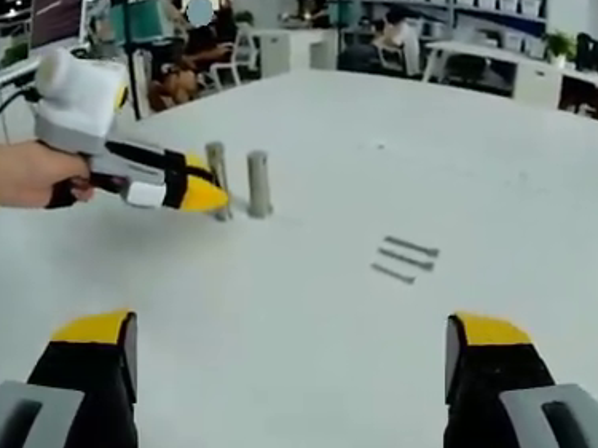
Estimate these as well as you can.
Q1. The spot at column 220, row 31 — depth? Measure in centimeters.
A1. ~232.6 cm

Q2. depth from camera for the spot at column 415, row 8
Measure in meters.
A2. ~4.325 m

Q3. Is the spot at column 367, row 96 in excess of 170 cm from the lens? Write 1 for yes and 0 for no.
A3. 0

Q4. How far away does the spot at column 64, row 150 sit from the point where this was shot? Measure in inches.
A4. ~8.2 in

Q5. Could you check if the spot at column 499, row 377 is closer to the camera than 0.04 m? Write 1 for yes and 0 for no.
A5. 0

